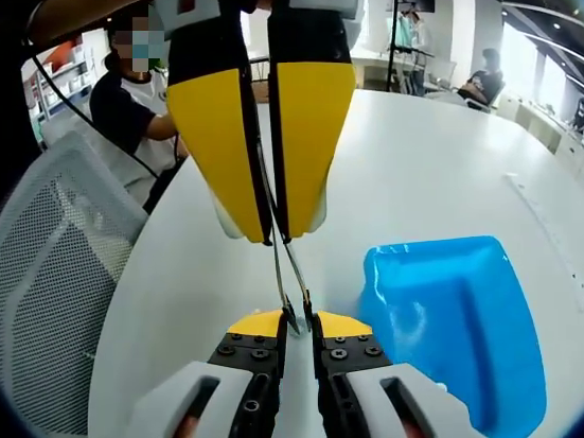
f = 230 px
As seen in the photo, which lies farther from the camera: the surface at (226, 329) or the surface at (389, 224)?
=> surface at (389, 224)
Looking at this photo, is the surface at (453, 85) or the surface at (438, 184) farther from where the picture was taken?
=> surface at (453, 85)
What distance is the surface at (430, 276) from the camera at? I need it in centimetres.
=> 14.9
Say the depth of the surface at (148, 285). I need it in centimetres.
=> 17.6
